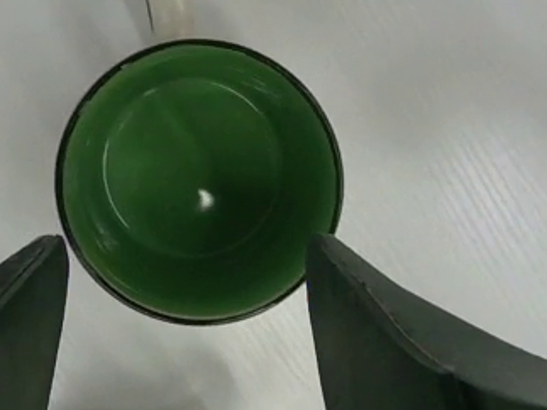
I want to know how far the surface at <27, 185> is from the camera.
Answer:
~12.8 inches.
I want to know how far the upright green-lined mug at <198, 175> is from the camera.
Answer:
~13.0 inches.
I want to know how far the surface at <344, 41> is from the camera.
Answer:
~13.4 inches.
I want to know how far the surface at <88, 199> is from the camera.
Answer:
~10.5 inches.
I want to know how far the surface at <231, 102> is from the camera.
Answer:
~12.8 inches.
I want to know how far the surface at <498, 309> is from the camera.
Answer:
~14.6 inches.
